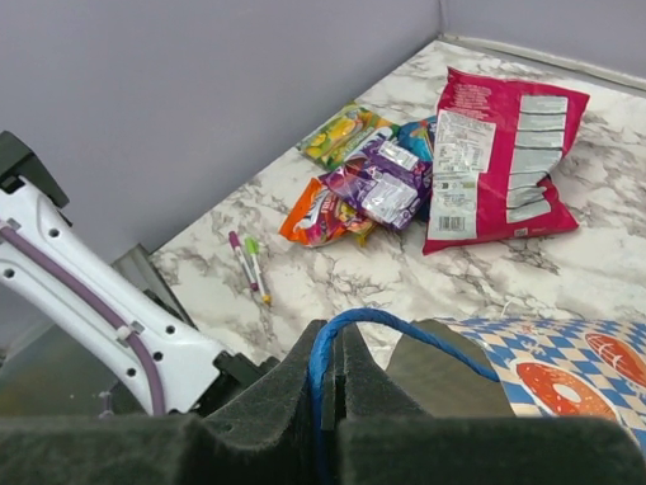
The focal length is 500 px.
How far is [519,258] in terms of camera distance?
0.61m

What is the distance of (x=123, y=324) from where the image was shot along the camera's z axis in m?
0.31

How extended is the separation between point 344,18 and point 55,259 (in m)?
0.76

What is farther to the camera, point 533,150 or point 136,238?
point 136,238

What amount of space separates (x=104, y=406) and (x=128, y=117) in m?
0.44

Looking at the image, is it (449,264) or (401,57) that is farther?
(401,57)

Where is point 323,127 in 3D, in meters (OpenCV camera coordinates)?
(0.001, -0.205, 0.907)

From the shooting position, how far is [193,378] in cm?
31.5

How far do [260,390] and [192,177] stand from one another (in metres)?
0.86

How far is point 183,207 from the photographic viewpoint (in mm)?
932

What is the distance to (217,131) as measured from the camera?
2.936 ft

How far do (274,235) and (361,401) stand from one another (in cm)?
72.9

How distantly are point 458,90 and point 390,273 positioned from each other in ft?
0.87

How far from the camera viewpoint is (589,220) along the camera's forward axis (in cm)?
60.4

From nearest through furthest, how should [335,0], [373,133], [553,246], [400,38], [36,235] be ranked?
[36,235] → [553,246] → [373,133] → [335,0] → [400,38]

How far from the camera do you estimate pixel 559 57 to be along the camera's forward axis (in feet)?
2.74

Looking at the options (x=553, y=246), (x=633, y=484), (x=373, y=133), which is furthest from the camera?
(x=373, y=133)

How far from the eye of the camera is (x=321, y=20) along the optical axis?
35.38 inches

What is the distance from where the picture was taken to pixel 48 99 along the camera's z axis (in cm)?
73.5

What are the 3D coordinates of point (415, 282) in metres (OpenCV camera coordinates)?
(0.121, 0.052, 0.642)

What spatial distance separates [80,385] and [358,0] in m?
0.79

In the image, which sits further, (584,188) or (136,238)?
(136,238)

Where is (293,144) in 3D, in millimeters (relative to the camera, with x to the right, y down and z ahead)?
(-56, -191, 988)
